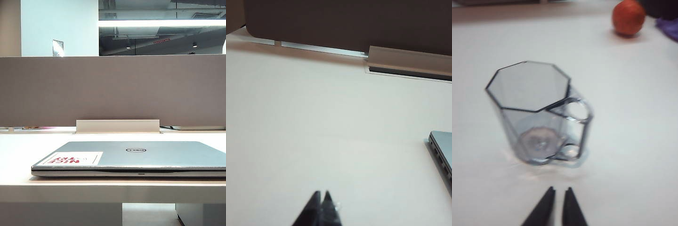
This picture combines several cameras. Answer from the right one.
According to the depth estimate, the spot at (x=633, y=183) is 24.9 cm from the camera.
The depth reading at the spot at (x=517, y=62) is 41.9 cm.
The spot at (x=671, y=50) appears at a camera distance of 46.7 cm.
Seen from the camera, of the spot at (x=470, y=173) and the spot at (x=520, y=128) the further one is the spot at (x=470, y=173).
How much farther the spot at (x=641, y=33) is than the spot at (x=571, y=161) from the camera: 24.9 cm.
